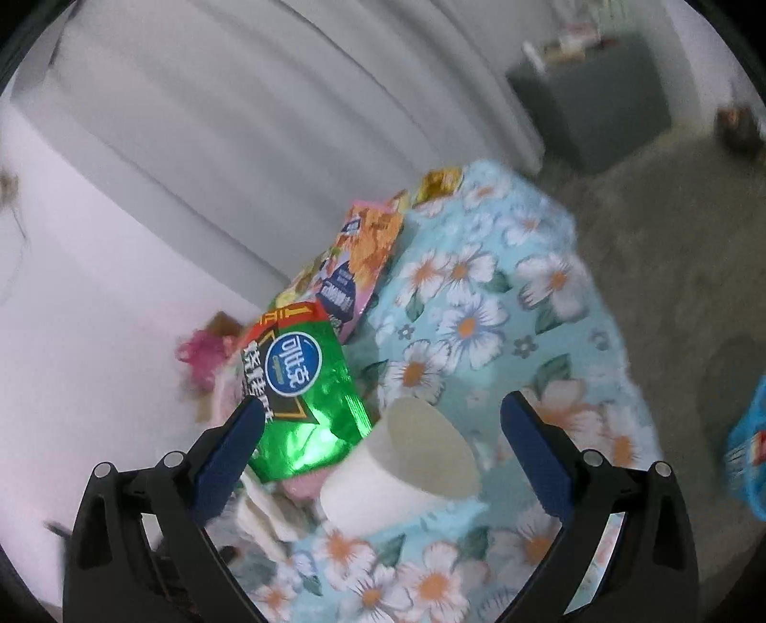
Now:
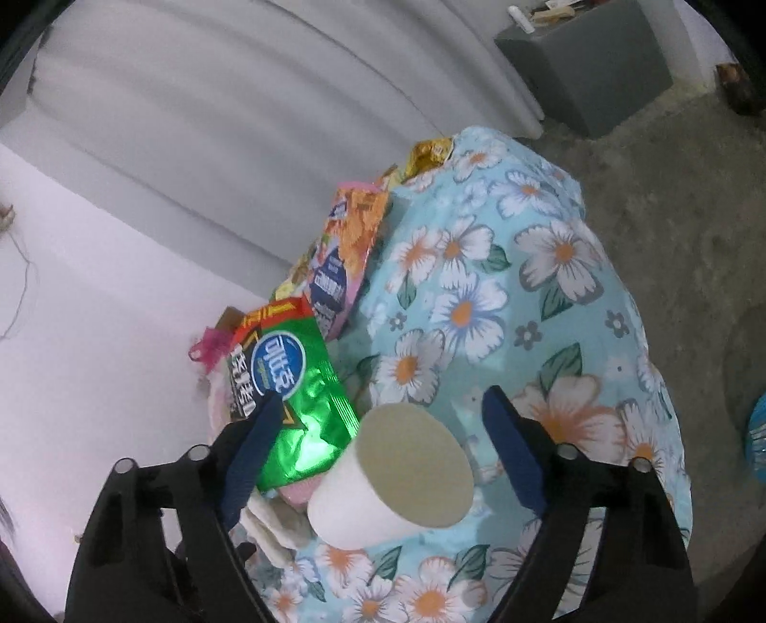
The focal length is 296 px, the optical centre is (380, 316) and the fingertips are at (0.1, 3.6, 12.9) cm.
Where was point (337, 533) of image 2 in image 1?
[353, 516]
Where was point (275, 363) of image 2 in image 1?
[290, 361]
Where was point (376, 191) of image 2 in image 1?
[390, 213]
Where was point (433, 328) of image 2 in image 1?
[440, 339]
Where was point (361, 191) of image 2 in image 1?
[377, 211]
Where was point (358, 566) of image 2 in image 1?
[360, 557]
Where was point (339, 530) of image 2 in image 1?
[355, 513]
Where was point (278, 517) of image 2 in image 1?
[280, 509]
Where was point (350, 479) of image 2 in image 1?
[365, 467]
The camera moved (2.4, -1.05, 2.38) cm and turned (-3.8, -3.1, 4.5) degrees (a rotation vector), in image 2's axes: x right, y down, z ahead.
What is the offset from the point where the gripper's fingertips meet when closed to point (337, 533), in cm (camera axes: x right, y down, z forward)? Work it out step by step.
In image 1: (353, 516)
Lens distortion: too large to triangulate
Depth ~ 12.6 cm
Right of the camera ~ -2.3 cm
Down from the camera ~ 11.6 cm
Offset = (right, down, depth) - fingertips = (-2.3, 11.6, 12.6) - (0.1, 3.6, 12.9) = (-2.4, 8.0, -0.3) cm
Between the fingers? no
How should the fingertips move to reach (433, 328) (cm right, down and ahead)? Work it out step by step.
In image 1: (440, 339)
Lens distortion: small
Corrected for the turn = (440, 339) rotated by (3.8, 3.1, -4.5) degrees = (458, 314)
Disparity in x = 458 - 433 = 25 px
Pixels from centre = 458 - 380 = 78 px
Depth = (focal length * move right - pixels from centre * move ahead) / disparity = (296 * 2.4 - 78 * 2.38) / 25 = (710.4 - 185.64) / 25 = 524.76 / 25 = 21.0 cm
Right of the camera = (x - centre x) * depth / focal length = (433 - 380) * 21.0 / 296 = 3.8 cm
Down from the camera = (y - centre y) * depth / focal length = (328 - 316) * 21.0 / 296 = 0.9 cm
Offset = (right, down, depth) - fingertips = (3.8, 0.9, 21.0) - (0.1, 3.6, 12.9) = (3.7, -2.7, 8.1) cm
Between the fingers? no
